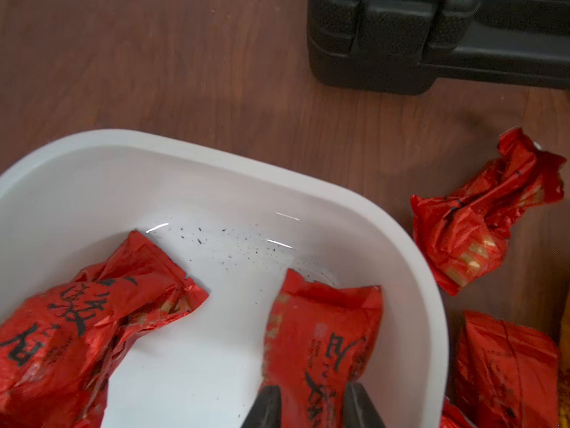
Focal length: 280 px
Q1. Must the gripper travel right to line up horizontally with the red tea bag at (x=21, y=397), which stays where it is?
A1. No.

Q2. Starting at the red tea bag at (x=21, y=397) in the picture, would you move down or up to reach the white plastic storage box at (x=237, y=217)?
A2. up

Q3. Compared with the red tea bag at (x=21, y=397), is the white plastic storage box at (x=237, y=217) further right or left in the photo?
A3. right

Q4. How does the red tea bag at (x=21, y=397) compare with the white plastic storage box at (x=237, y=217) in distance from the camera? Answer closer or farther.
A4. closer

